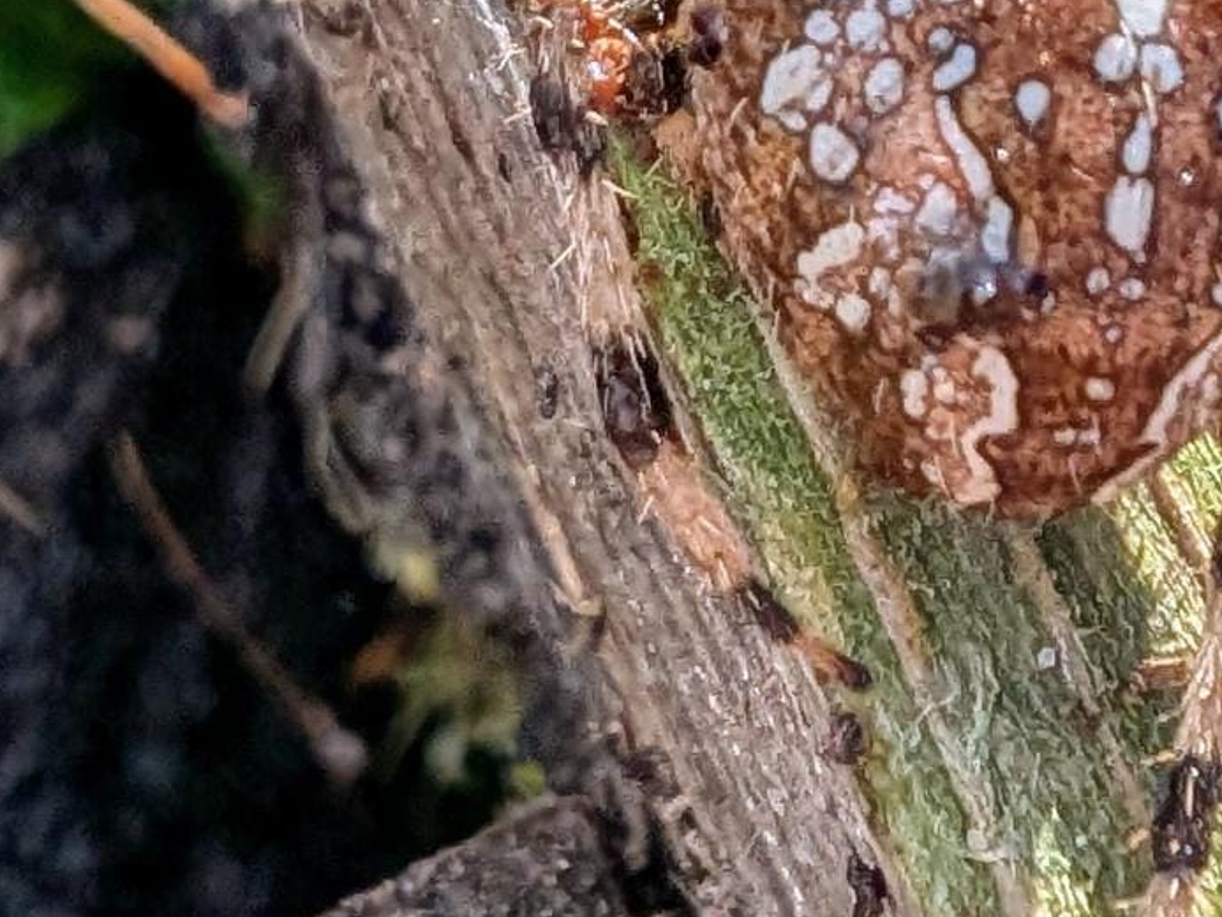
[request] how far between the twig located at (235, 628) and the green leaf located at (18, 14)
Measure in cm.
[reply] 1.7 cm
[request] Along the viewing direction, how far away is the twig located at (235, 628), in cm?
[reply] 8.9 cm
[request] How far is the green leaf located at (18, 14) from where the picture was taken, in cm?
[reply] 9.3 cm
